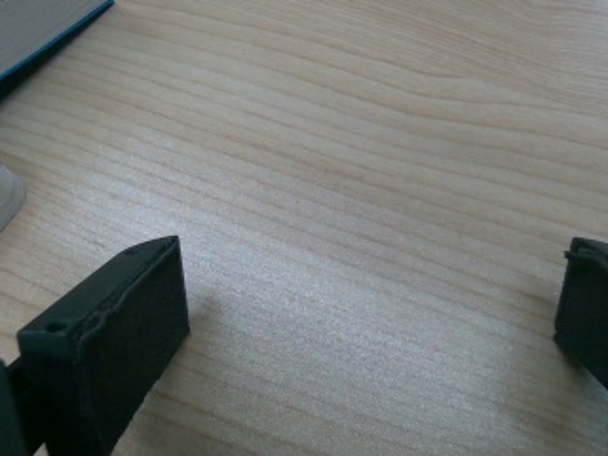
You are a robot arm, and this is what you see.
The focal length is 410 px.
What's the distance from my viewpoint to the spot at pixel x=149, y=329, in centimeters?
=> around 7.1 centimeters
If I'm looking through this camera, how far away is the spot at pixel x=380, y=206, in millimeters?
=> around 112 millimeters
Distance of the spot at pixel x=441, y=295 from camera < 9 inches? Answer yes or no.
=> yes
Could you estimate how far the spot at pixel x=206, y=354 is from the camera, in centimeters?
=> around 9.8 centimeters
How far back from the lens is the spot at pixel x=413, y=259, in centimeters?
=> around 10.4 centimeters
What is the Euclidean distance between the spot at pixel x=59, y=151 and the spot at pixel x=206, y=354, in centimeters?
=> around 7.9 centimeters
